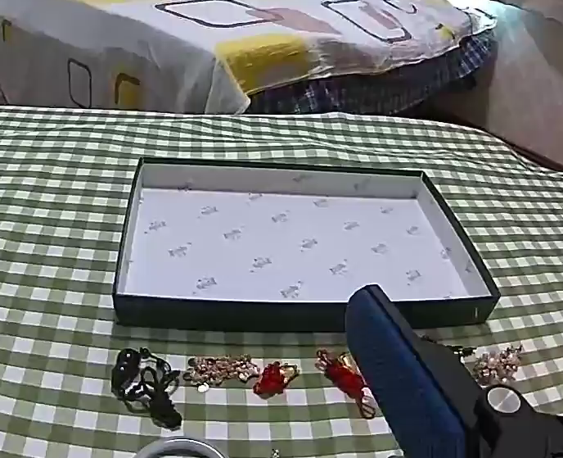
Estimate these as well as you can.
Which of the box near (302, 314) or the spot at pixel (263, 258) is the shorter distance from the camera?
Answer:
I'd say the box near (302, 314).
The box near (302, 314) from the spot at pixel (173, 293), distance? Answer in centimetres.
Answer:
10.9 centimetres or so.
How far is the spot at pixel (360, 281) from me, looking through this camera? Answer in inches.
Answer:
The depth is 18.2 inches.
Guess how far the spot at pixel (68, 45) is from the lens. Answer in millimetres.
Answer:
Roughly 977 millimetres.
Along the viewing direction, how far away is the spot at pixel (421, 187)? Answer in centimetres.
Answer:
Somewhere near 58.1 centimetres.
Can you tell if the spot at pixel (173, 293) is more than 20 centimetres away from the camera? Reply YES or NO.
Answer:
YES
